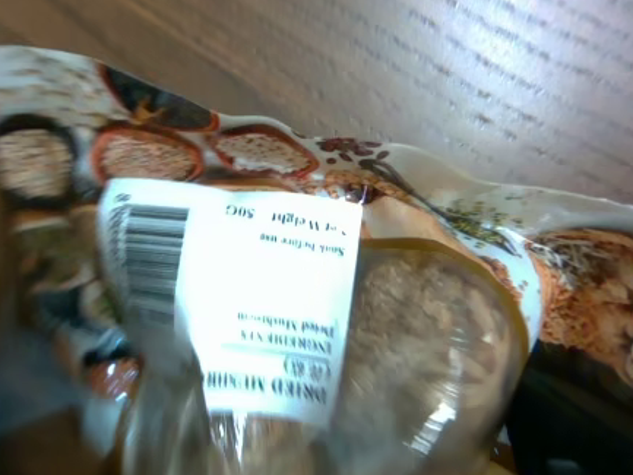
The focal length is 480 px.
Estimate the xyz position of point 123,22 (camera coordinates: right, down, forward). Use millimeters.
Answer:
(-44, -49, 102)

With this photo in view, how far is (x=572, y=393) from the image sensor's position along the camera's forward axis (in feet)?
0.282

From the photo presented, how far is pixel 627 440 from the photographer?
73 mm

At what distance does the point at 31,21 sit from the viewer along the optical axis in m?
0.098

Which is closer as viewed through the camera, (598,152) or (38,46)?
(38,46)

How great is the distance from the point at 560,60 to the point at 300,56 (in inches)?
2.49

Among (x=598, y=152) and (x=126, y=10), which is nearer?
(x=126, y=10)

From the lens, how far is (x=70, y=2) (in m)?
0.099

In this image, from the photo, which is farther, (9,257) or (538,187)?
(538,187)

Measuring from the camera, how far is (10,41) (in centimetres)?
9.8

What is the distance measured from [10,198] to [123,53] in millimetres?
42

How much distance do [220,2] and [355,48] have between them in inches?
1.30

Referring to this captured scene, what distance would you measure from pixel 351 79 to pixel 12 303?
99mm

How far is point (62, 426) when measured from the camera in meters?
0.116

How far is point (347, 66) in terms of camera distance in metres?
0.113

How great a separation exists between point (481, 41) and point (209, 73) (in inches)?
2.55

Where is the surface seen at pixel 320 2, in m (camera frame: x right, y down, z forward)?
(0.001, -0.054, 0.109)

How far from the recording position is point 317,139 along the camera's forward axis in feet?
0.360

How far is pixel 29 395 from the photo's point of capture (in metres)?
0.113

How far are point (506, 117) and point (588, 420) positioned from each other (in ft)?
0.237

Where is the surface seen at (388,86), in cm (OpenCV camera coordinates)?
(1.7, -3.6, 11.6)
